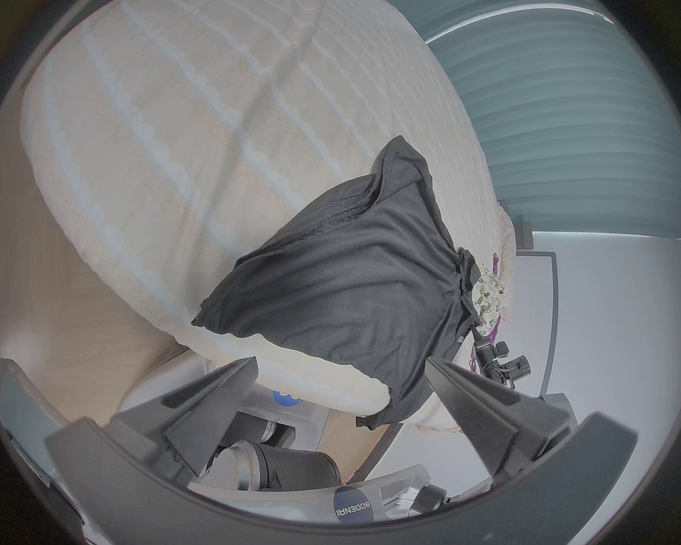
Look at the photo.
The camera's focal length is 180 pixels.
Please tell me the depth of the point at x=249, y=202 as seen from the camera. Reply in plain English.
From the look of it, the point at x=249, y=202 is 15.5 cm from the camera.

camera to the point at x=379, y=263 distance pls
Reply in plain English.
The z-distance from the camera to the point at x=379, y=263 is 25.7 cm.

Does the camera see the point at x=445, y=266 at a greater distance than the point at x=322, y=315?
Yes

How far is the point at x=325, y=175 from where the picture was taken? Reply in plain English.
The point at x=325, y=175 lies at roughly 20.3 cm from the camera.

